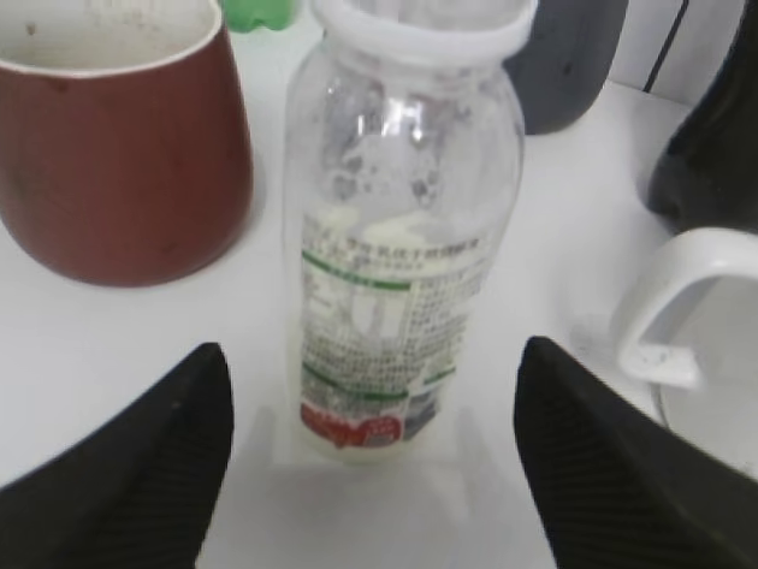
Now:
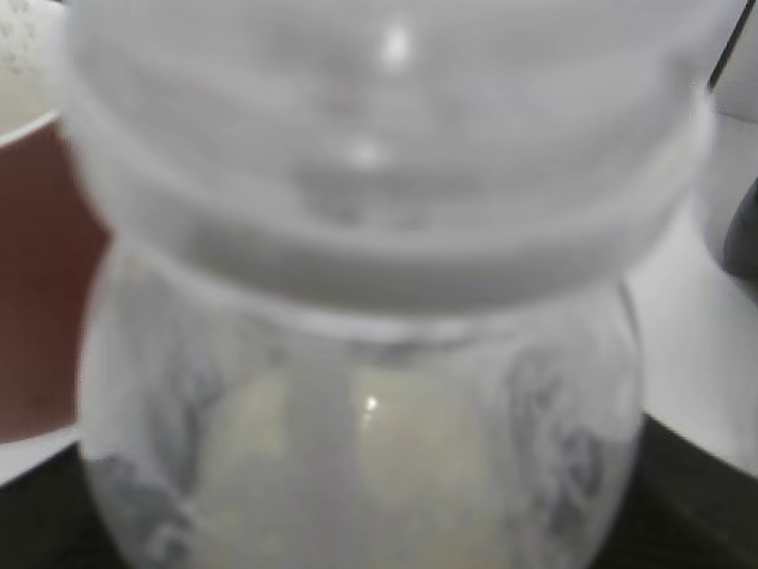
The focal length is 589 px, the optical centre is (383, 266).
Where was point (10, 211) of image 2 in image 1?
[178, 107]
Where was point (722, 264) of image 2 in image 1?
[647, 204]
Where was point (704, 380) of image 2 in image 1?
[623, 274]
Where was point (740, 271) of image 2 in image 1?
[658, 207]
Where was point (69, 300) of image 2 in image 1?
[198, 176]
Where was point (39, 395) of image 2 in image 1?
[169, 243]
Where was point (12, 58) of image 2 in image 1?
[146, 19]
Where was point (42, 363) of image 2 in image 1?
[176, 220]
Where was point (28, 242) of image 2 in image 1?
[183, 130]
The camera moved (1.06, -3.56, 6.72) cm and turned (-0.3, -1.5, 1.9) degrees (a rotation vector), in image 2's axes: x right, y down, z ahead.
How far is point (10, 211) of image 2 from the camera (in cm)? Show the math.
Match in image 1: (178, 107)
Lens distortion: small
With the camera's turn undone = (178, 107) rotated by (0.3, 1.5, -1.9) degrees = (190, 112)
Disparity in x = 190 − 10 = 180 px
Pixels from centre = 190 − 383 = -193 px
Depth = (focal length × move right − pixels from centre × move ahead) ÷ disparity = (589 × 1.06 − (-193) × 6.72) ÷ 180 = (624.34 − (-1296.96)) ÷ 180 = 1921.3 ÷ 180 = 10.7 cm
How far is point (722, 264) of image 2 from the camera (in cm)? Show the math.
Match in image 1: (647, 204)
Lens distortion: small
With the camera's turn undone = (647, 204) rotated by (0.3, 1.5, -1.9) degrees = (664, 191)
Disparity in y = 191 − 264 = -73 px
Pixels from centre = 191 − 266 = -75 px
Depth = (focal length × move down − pixels from centre × move ahead) ÷ disparity = (589 × (-3.56) − (-75) × 6.72) ÷ (-73) = (-2096.84 − (-504)) ÷ (-73) = -1592.84 ÷ (-73) = 21.8 cm
